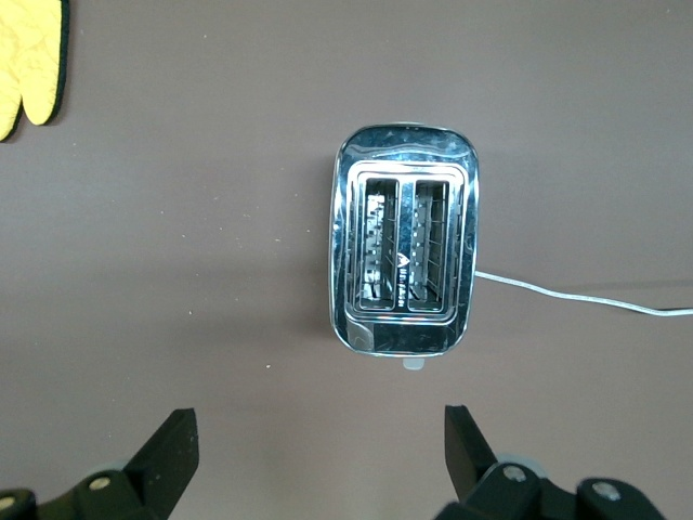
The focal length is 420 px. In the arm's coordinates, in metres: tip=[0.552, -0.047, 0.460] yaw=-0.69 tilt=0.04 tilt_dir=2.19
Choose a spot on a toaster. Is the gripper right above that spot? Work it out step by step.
Toaster: pixel (404, 254)
Spot straight below the gripper: (347, 289)
Offset right in the picture ≈ 0.060 m
Offset up in the picture ≈ 0.038 m
Picture right, in the arm's axes = (cos(yaw), sin(yaw)) = (cos(-0.69), sin(-0.69)) = (0.771, -0.637)
Picture up, in the arm's axes = (-sin(yaw), cos(yaw)) = (0.637, 0.771)
Move = offset right × picture right + offset up × picture up = 0.060 × (0.771, -0.637) + 0.038 × (0.637, 0.771) = (0.070, -0.009) m
New position = tip + move = (0.552, -0.047) + (0.070, -0.009) = (0.622, -0.056) m
Distance to move = √(0.070² + (-0.009)²) = 0.071 m
Lined up (within 0.02 m)? 0.071 ≥ 0.02, so no
